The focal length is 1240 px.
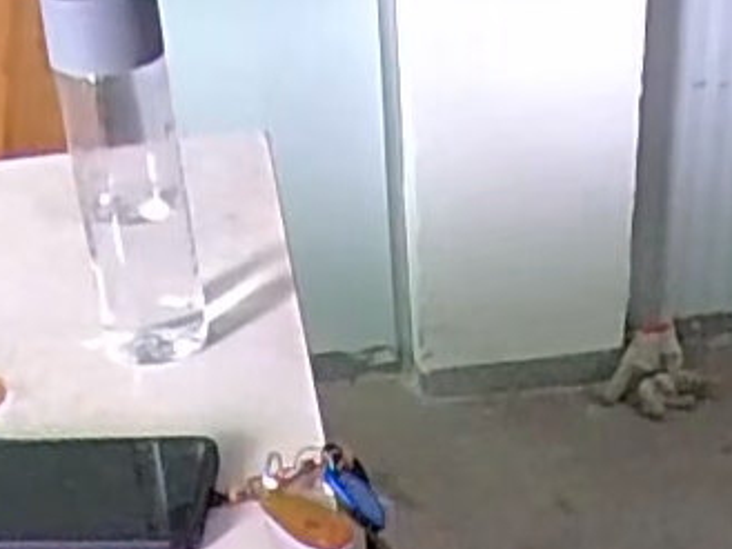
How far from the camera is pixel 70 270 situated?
0.77 meters

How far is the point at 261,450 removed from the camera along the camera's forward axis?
1.919 ft

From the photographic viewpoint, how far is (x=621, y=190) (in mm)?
1863

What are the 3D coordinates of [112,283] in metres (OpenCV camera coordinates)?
(-0.134, 0.005, 0.654)

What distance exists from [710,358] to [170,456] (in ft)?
4.34

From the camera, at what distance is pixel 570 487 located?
1.62m

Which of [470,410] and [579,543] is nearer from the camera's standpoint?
[579,543]

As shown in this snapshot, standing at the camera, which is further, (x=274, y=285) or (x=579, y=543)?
(x=579, y=543)

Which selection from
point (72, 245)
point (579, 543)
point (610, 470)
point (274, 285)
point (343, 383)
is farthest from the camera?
point (343, 383)

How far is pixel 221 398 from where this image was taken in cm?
62.2

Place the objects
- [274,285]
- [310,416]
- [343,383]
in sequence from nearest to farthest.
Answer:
[310,416]
[274,285]
[343,383]

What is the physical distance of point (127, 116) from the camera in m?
0.62

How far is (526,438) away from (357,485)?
1.17m

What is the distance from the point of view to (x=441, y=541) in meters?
1.53

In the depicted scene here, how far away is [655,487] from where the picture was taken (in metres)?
1.66

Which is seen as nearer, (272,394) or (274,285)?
(272,394)

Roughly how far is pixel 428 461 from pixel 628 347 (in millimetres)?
317

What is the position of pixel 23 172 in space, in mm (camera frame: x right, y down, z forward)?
(-252, -75, 909)

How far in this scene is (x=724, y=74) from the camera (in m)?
1.48

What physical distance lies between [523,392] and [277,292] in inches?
42.54

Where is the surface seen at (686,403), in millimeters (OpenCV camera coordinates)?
(447, 181, 1756)

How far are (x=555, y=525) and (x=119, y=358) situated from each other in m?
1.01

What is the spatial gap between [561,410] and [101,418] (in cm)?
120.6
